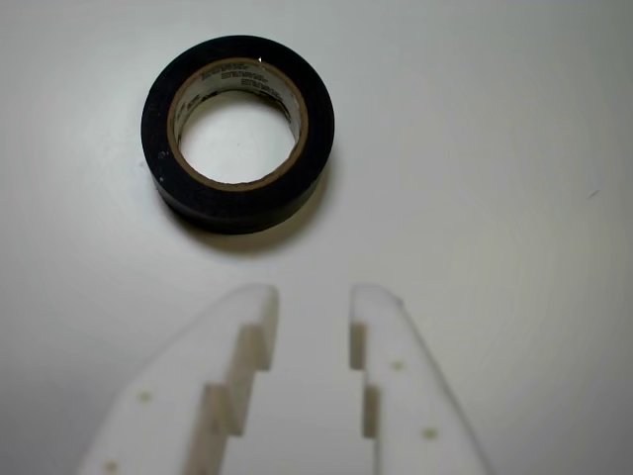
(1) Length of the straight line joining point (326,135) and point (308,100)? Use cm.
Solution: The distance is about 3.0 cm.
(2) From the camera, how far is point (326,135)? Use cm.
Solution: It's 17.5 cm away.
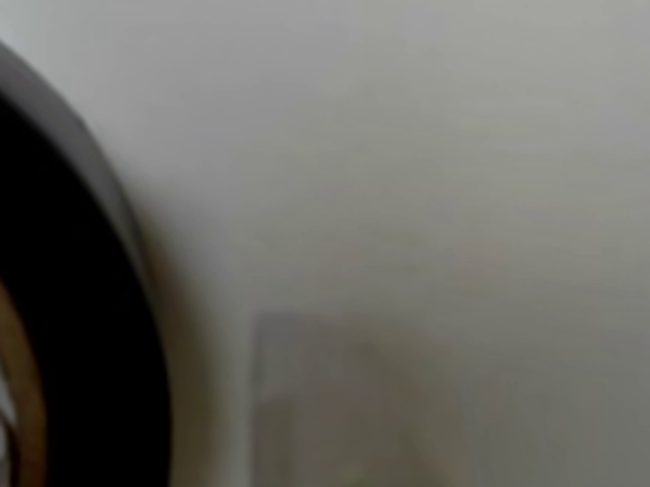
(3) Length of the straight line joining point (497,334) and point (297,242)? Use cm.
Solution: The distance is about 4.4 cm.
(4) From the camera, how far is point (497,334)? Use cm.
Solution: It's 12.2 cm away.
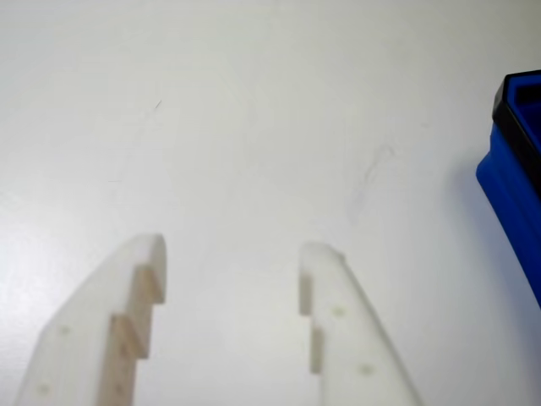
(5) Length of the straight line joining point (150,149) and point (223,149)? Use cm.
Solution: The distance is about 8.4 cm.
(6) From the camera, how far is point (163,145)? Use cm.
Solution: It's 24.3 cm away.
